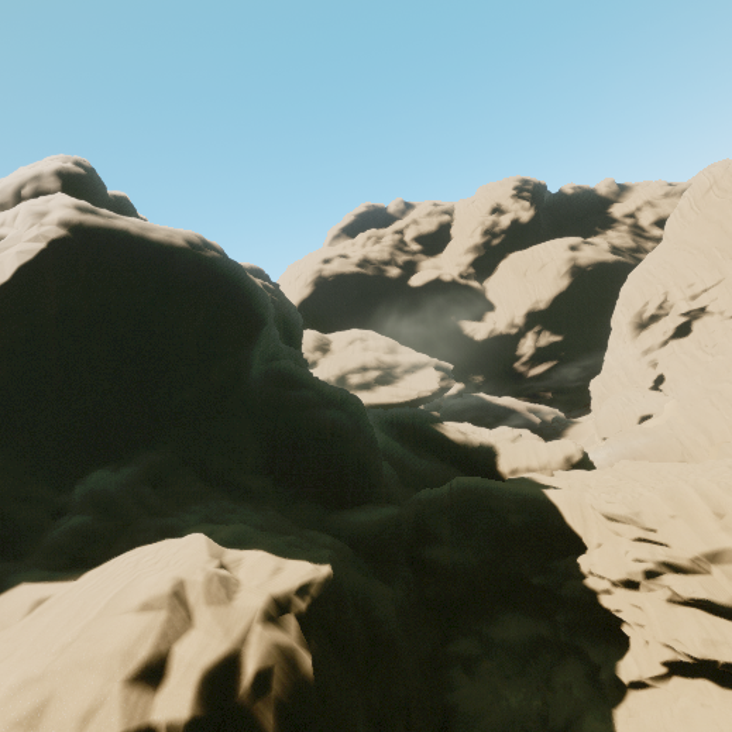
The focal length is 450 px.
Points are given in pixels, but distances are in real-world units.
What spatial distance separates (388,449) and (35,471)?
62.8ft

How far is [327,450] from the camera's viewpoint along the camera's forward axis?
2177 centimetres

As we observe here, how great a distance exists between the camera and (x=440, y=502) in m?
21.6

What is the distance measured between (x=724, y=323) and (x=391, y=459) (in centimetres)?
5306

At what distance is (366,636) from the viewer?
477 inches

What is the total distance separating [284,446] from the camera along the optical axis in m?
22.1

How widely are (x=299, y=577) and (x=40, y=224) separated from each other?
67.8 ft

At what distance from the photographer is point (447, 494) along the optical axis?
2186cm

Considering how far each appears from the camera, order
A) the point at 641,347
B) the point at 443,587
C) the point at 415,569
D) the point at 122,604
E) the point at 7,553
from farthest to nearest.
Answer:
the point at 641,347 > the point at 415,569 > the point at 443,587 > the point at 7,553 > the point at 122,604

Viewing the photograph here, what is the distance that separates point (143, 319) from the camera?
19.9 metres

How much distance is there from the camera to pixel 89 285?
1949 cm

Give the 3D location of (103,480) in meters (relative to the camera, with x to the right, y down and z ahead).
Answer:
(-8.52, 3.70, 14.93)

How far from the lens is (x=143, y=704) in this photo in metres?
7.47

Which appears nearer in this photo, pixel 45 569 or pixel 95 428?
pixel 45 569

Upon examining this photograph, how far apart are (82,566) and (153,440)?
24.3 ft

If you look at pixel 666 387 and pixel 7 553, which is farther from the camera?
pixel 666 387

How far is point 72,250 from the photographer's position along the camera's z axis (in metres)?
20.0

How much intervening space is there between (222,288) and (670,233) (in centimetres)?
7417

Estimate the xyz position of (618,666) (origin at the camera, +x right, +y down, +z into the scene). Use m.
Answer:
(6.44, 7.64, 11.63)

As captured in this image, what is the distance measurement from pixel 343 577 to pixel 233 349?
1383 cm

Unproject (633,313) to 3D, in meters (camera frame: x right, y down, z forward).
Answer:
(40.13, -7.83, 66.70)

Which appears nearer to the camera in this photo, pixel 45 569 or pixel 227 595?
pixel 227 595

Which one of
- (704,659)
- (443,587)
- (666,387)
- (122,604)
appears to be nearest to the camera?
(122,604)
